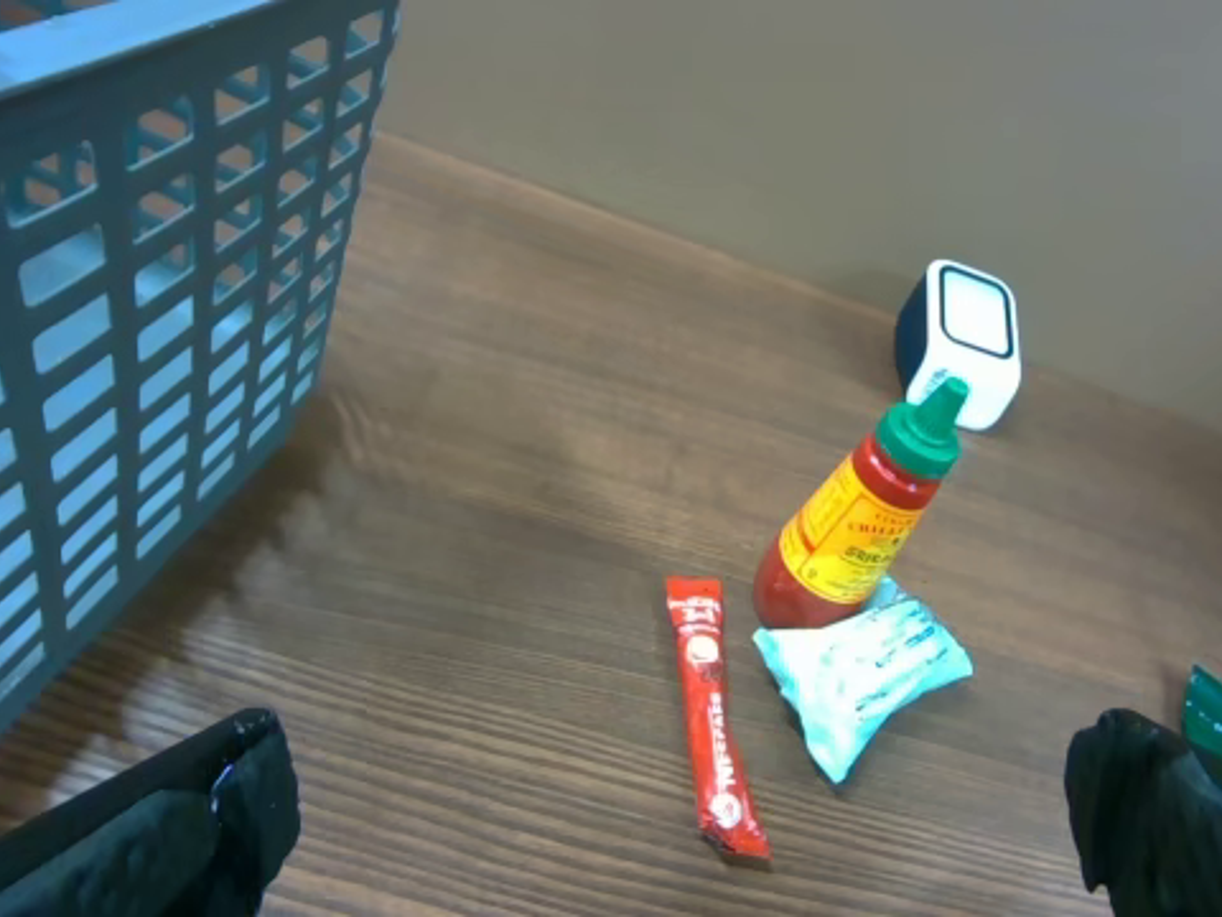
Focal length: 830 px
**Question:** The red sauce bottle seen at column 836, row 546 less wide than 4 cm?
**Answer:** no

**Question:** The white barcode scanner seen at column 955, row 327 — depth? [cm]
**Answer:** 68.4 cm

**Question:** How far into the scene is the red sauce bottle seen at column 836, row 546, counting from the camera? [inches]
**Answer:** 17.1 in

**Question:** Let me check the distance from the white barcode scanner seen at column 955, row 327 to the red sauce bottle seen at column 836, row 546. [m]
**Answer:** 0.327 m

